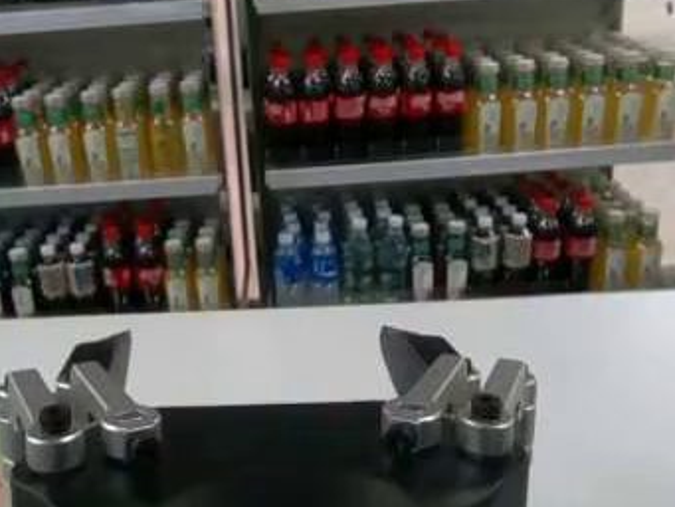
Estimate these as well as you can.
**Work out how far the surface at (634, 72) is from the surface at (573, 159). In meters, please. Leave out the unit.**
0.21

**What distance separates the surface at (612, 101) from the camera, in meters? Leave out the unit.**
1.42

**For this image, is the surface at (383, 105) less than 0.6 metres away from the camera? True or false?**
false

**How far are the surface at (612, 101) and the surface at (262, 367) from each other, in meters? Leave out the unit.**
1.16

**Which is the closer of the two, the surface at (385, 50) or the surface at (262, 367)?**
surface at (262, 367)

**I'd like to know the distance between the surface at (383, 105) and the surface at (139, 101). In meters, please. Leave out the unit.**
0.52

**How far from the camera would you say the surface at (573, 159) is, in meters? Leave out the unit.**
1.42

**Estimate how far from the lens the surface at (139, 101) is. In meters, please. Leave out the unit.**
1.39

